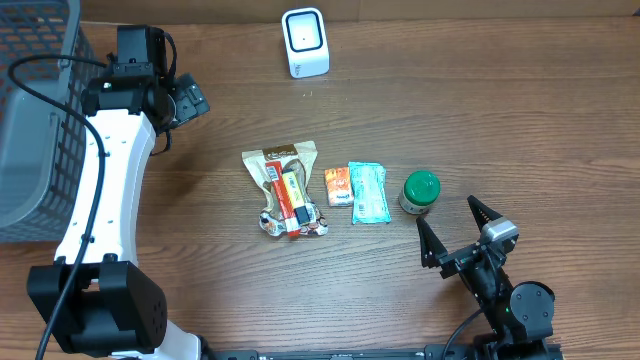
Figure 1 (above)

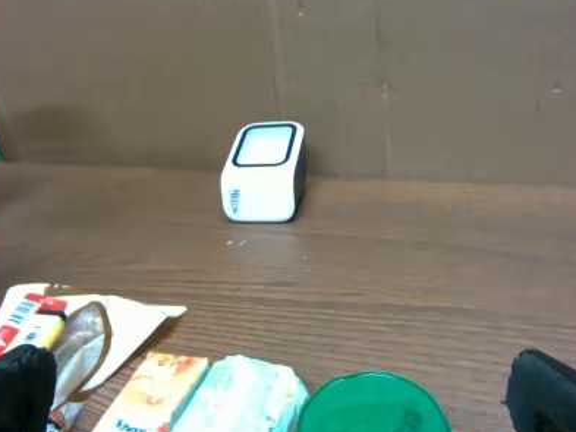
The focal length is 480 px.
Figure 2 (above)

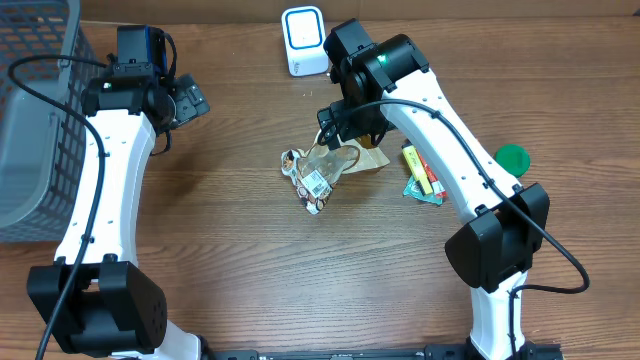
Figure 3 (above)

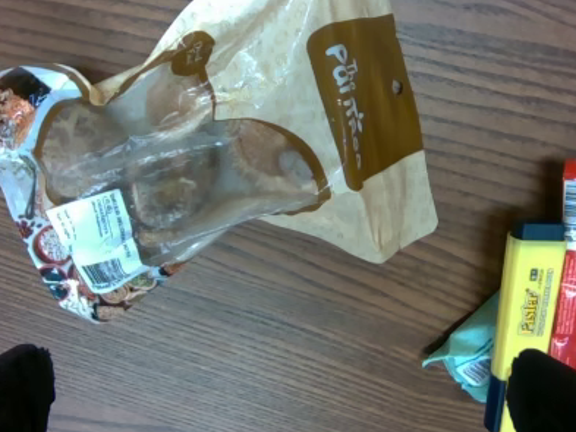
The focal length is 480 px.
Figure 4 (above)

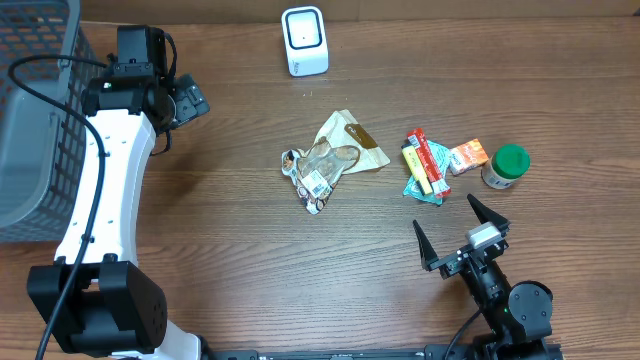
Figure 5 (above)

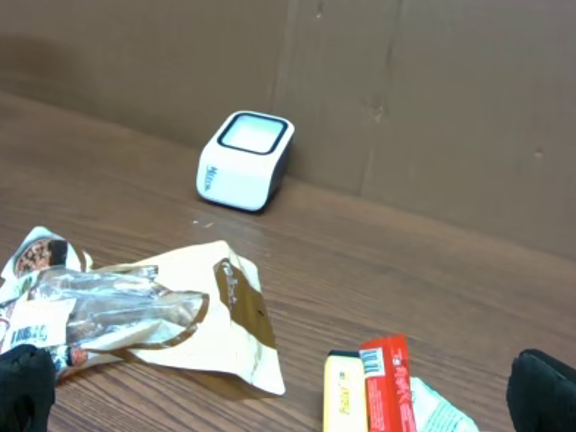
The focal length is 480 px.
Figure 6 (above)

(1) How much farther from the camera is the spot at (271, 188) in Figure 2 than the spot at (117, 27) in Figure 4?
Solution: 31.7 cm.
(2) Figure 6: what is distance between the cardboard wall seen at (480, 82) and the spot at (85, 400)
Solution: 50.4 cm.
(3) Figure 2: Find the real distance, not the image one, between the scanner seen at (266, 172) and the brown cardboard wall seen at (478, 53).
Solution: 27.5 cm.
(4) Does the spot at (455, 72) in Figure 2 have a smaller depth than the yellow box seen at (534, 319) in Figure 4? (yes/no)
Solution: No.
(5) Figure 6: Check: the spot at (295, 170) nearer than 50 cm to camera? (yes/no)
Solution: No.
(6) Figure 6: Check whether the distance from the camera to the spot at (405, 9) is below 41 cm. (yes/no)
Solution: No.
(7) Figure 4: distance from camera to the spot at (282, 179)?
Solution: 21.3 cm.
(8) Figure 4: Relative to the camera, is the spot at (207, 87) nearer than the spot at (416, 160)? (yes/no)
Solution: Yes.
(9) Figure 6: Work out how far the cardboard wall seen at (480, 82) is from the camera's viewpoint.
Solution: 54.3 cm.
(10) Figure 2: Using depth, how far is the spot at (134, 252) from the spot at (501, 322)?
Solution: 38.4 cm.
